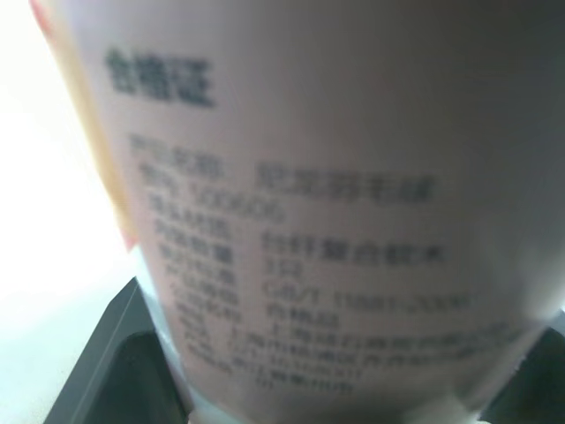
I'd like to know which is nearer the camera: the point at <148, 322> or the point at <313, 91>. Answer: the point at <313, 91>
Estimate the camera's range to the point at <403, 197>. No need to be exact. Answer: approximately 41 mm
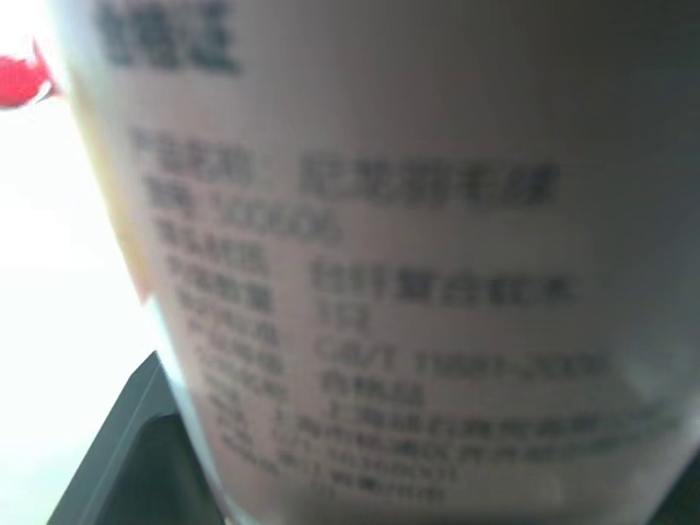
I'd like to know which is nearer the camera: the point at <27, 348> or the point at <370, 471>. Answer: the point at <370, 471>
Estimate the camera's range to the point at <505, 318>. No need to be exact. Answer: approximately 46 mm
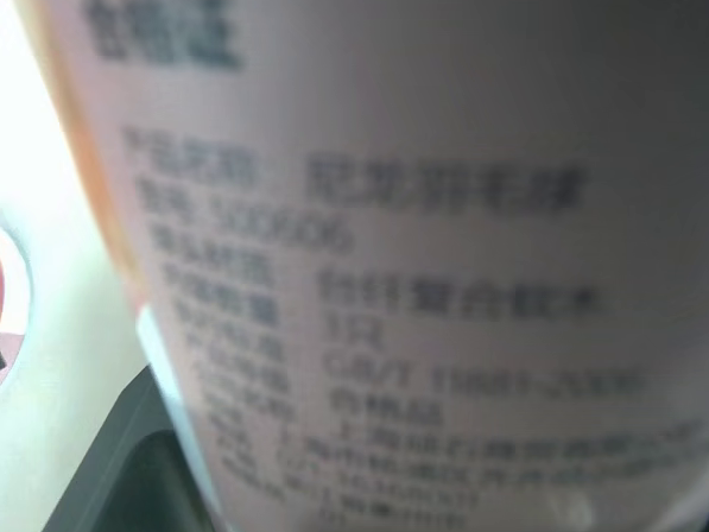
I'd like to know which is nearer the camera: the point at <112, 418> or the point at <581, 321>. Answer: the point at <581, 321>
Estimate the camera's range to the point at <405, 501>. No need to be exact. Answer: approximately 64 mm
